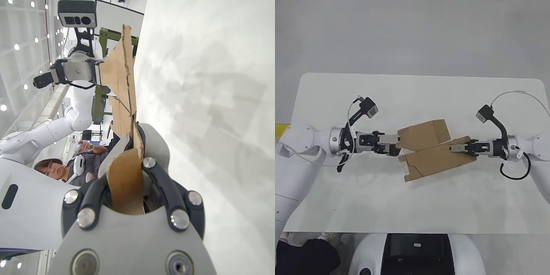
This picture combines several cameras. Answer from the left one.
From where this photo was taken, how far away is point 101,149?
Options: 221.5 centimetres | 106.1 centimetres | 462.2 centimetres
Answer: 106.1 centimetres
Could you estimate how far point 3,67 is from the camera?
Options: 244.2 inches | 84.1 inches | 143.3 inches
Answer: 143.3 inches
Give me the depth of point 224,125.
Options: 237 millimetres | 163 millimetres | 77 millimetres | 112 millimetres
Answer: 163 millimetres
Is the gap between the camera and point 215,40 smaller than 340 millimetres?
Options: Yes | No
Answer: Yes
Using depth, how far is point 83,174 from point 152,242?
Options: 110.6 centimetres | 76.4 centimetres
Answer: 110.6 centimetres
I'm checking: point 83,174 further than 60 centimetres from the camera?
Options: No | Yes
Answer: Yes
